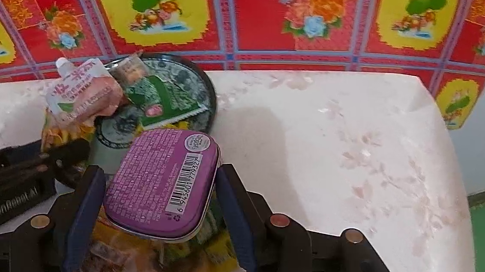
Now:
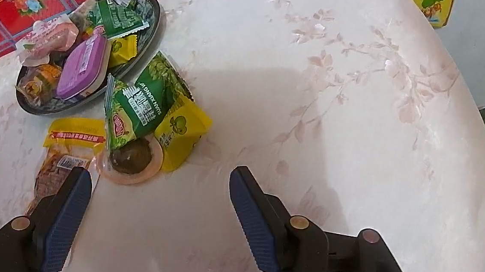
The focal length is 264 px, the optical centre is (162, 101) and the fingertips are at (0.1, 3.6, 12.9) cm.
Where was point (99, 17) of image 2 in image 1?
[155, 95]
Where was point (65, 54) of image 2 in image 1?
[102, 117]
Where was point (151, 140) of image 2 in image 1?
[202, 255]
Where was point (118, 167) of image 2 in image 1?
[162, 271]
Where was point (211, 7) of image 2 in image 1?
[265, 103]
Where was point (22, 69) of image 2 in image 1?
[47, 115]
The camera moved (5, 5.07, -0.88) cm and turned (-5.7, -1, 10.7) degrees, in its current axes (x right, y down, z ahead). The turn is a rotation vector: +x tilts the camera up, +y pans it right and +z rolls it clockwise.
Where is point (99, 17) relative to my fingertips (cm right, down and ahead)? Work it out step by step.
In image 1: (155, 95)
Lens distortion: too large to triangulate
Depth by eye ≈ 23.6 cm
Right of the camera ≈ -6.0 cm
Down from the camera ≈ -8.0 cm
From the fingertips = (right, down, depth) − fingertips = (-6.0, -8.0, 23.6) − (0.1, 3.6, 12.9) = (-6.1, -11.6, 10.7) cm
Is that point where the fingertips would close? no
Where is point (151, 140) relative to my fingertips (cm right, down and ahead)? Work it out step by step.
In image 1: (202, 255)
Lens distortion: too large to triangulate
Depth by eye ≈ 16.8 cm
Right of the camera = (x − centre x) × depth / focal length = (151 − 162) × 16.8 / 264 = -0.7 cm
Down from the camera = (y − centre y) × depth / focal length = (140 − 101) × 16.8 / 264 = 2.5 cm
From the fingertips = (right, down, depth) − fingertips = (-0.7, 2.5, 16.8) − (0.1, 3.6, 12.9) = (-0.8, -1.1, 3.9) cm
Is that point where the fingertips would close? no
